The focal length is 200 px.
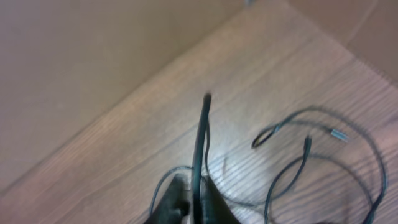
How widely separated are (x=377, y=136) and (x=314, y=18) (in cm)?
25.5

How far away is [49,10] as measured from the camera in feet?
0.904

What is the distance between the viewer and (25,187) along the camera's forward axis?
0.521 m

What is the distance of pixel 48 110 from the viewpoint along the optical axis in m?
0.406

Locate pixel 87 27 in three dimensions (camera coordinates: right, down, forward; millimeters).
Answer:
(-177, -134, 322)

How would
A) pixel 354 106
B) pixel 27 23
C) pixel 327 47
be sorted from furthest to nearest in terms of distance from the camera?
1. pixel 327 47
2. pixel 354 106
3. pixel 27 23

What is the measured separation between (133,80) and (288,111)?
34.3 centimetres

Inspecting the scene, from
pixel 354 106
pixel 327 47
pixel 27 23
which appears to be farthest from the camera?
pixel 327 47

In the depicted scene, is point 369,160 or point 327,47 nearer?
point 369,160

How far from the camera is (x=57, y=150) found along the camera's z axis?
0.519 m

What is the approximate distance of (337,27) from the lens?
0.384 metres

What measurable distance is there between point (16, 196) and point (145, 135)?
0.392 metres

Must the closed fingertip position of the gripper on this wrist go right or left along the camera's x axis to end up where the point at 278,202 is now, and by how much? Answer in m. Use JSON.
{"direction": "right", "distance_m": 0.143}

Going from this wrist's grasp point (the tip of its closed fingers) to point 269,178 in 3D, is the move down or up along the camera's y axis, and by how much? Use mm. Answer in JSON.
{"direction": "down", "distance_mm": 87}

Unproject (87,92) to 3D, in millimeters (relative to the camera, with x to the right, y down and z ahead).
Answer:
(-234, -38, 427)

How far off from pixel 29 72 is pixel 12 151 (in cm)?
22.8

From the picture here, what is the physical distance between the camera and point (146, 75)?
0.485 m

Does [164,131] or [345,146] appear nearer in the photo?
[345,146]

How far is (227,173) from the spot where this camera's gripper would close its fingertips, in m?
0.311

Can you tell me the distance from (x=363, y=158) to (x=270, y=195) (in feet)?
0.541

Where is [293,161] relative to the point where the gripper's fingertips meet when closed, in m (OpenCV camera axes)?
(0.174, 0.056, 0.266)

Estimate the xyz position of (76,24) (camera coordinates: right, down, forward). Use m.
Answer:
(-0.187, -0.133, 0.309)

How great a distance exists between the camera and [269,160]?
0.373m

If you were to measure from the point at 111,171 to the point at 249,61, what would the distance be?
395 millimetres

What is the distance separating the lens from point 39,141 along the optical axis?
1.511 ft

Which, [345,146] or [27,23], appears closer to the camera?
[27,23]

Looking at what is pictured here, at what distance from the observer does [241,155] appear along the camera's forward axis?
389 millimetres
